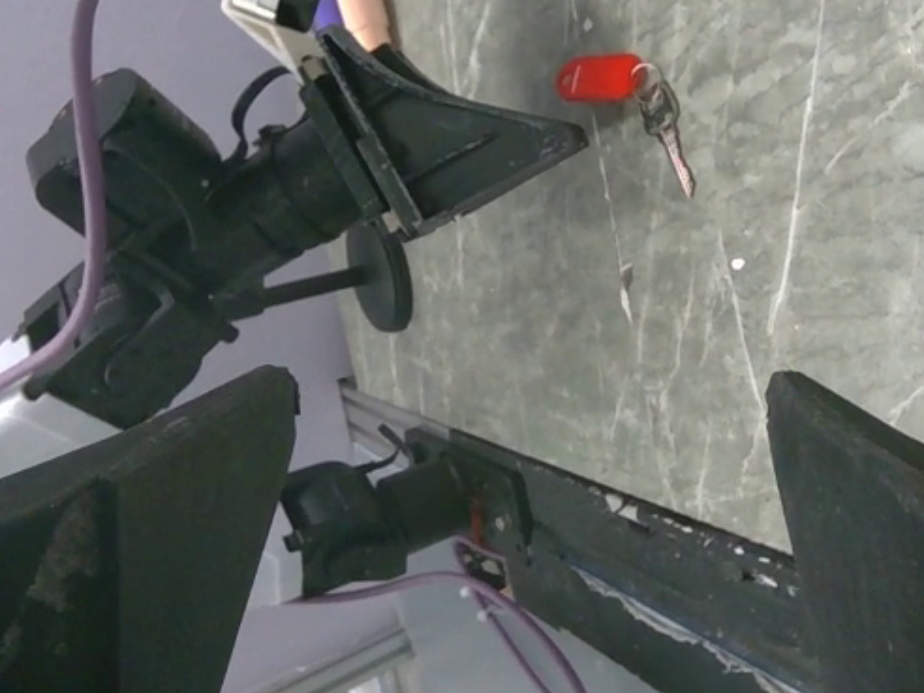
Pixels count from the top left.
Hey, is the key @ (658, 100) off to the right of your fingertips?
Yes
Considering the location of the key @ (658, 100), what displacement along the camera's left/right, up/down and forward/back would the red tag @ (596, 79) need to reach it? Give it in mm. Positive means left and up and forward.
(-28, -12, -12)
